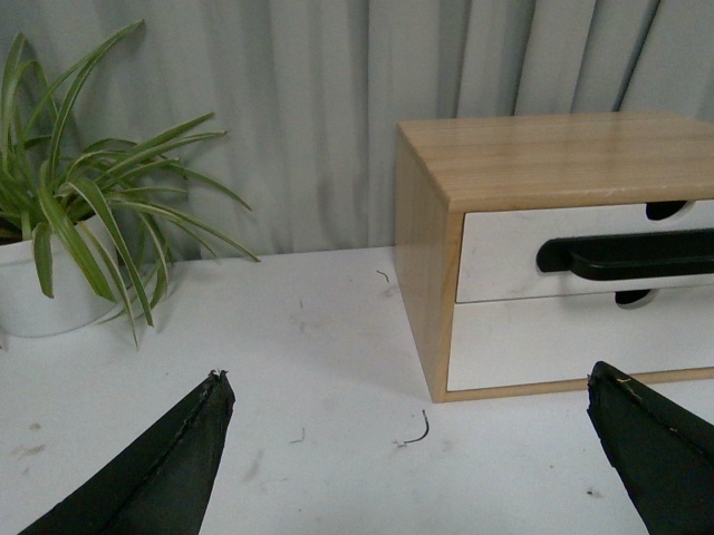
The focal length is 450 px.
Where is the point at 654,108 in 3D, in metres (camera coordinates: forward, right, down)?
(0.587, 0.396, -0.220)

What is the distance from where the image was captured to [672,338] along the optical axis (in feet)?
1.314

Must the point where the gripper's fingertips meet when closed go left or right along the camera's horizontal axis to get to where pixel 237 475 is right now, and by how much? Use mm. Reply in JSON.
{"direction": "left", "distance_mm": 107}

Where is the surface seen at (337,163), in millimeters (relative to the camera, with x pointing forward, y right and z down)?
(617, -27, -153)

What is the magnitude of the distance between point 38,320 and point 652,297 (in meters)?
0.636

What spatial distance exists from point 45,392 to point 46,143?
1.023 ft

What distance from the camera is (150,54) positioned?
1.769 feet

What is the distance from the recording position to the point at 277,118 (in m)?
0.589

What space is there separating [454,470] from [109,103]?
57.8 centimetres

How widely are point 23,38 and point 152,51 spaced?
0.459ft

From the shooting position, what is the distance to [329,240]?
686 millimetres

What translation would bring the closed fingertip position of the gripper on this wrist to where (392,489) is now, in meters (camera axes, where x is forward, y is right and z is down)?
(0.249, 0.019, 0.150)

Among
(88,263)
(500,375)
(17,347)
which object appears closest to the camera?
(500,375)

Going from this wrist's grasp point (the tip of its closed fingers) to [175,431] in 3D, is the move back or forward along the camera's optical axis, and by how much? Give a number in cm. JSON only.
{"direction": "back", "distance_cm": 2.3}

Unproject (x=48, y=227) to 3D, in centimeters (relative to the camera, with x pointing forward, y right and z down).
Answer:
(44.2, -30.8, -4.6)

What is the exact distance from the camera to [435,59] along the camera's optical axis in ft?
1.785

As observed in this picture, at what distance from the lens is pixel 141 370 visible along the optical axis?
47.7 cm

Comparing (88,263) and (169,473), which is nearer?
(169,473)

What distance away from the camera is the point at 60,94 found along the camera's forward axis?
0.527m

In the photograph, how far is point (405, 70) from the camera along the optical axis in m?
0.545

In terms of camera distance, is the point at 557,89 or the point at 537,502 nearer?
the point at 537,502

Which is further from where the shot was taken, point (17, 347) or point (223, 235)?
point (223, 235)

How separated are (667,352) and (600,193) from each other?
193mm

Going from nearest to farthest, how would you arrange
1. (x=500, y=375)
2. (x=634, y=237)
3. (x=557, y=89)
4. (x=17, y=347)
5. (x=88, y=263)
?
(x=634, y=237)
(x=500, y=375)
(x=88, y=263)
(x=17, y=347)
(x=557, y=89)

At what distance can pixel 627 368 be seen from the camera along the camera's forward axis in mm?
416

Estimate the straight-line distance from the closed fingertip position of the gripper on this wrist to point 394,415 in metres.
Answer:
0.334

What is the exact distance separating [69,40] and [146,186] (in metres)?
0.182
